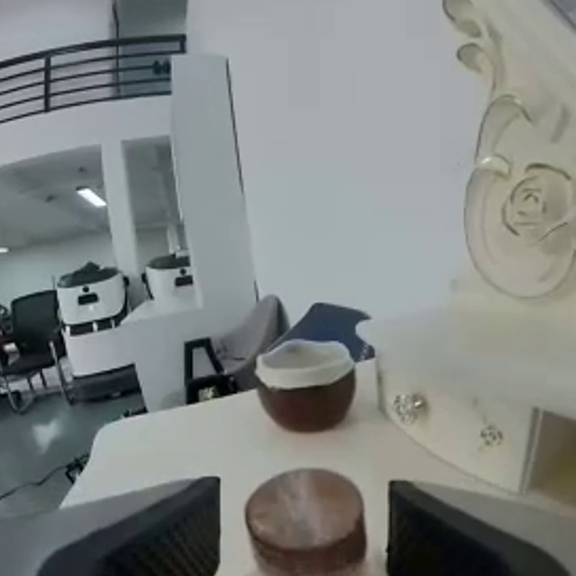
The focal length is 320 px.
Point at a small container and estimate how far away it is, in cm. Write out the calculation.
Pixel: (308, 382)
Edge pixels: (259, 386), (354, 386)
Span in the image = 354 − 259 = 95 px
Physical span ≈ 8.5 cm
Depth = focal length × physical span / span in the image = 320 × 8.5 / 95 = 28.6 cm
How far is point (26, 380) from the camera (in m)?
2.573
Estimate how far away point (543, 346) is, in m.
0.203
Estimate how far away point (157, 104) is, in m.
2.731
